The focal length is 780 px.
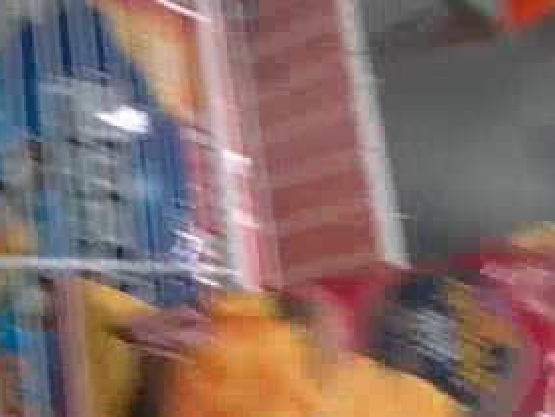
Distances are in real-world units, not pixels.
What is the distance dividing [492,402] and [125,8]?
303 millimetres

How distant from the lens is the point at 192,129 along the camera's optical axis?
46.7 cm

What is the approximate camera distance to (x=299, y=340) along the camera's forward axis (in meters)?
0.33

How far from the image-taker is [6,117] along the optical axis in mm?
462

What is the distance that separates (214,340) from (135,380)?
3.8 centimetres

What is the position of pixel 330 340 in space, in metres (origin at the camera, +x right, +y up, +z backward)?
(0.022, -0.056, -0.331)

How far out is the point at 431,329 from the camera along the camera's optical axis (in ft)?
1.10

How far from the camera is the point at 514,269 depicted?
35.6 cm

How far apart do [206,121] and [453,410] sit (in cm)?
23.1

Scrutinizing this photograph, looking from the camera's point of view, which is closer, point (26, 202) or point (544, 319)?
point (544, 319)

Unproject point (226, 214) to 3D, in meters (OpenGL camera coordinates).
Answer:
(-0.031, -0.004, -0.461)

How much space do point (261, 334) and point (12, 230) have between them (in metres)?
0.20

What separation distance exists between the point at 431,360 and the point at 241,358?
0.08 meters

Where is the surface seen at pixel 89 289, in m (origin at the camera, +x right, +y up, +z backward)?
(-0.086, -0.037, -0.354)

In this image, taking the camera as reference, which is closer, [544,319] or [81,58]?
[544,319]

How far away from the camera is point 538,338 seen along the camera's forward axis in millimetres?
344

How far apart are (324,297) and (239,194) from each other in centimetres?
13.4

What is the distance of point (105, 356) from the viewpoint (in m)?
0.34

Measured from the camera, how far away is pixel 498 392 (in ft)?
1.08

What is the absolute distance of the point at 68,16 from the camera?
0.47m
